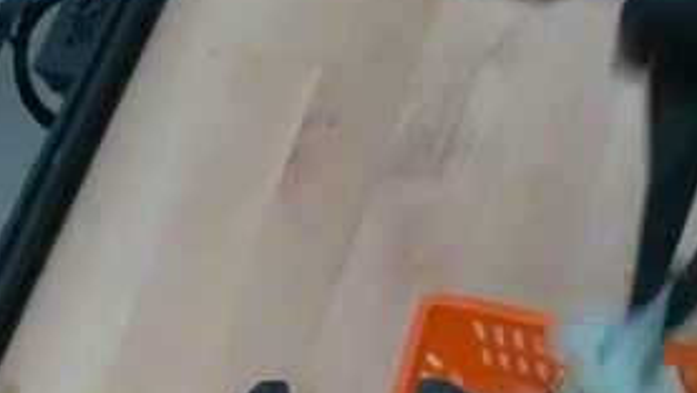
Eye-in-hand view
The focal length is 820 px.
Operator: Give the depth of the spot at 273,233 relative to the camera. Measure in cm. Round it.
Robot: 39 centimetres from the camera.
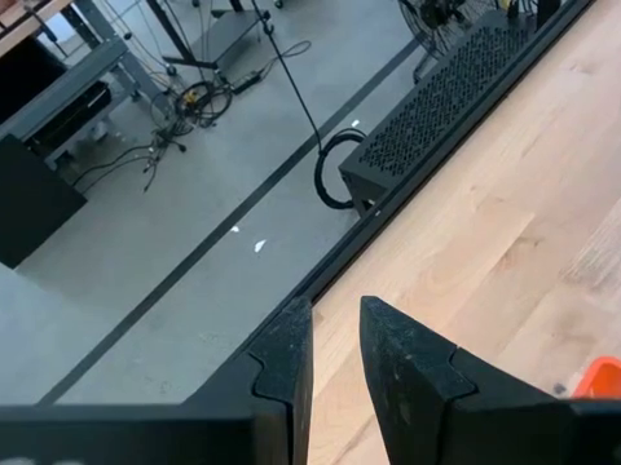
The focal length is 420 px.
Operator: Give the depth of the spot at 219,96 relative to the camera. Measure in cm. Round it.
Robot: 254 centimetres from the camera.
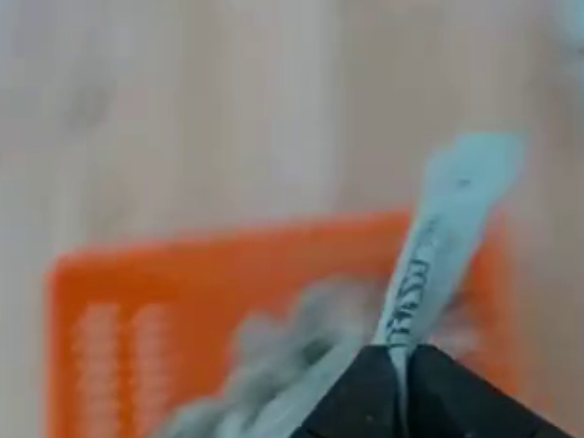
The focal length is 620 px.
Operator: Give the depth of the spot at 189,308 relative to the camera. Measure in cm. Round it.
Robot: 25 centimetres from the camera.
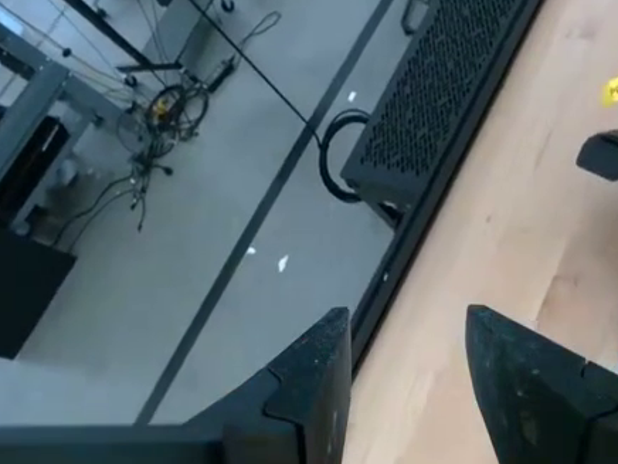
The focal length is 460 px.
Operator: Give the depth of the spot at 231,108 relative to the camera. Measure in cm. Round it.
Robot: 228 centimetres from the camera.
